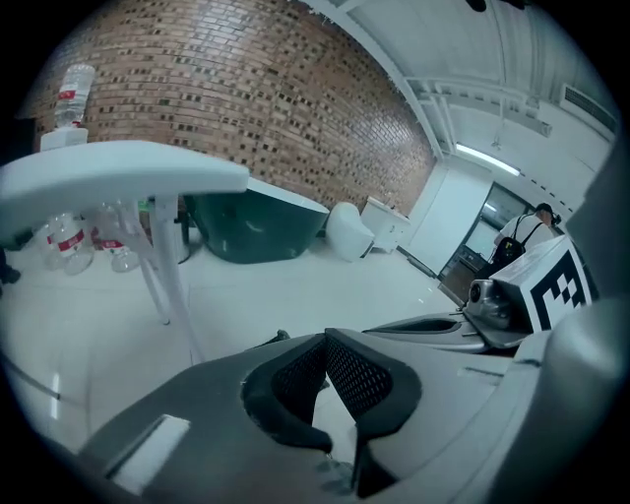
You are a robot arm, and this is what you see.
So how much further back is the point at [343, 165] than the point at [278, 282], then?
approx. 56.4 centimetres

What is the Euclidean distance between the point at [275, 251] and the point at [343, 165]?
approx. 130.0 centimetres

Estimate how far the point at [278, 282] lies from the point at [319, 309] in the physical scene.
approx. 35.3 centimetres

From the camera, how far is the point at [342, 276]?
approx. 146.6 centimetres

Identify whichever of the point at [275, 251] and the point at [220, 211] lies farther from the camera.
the point at [275, 251]

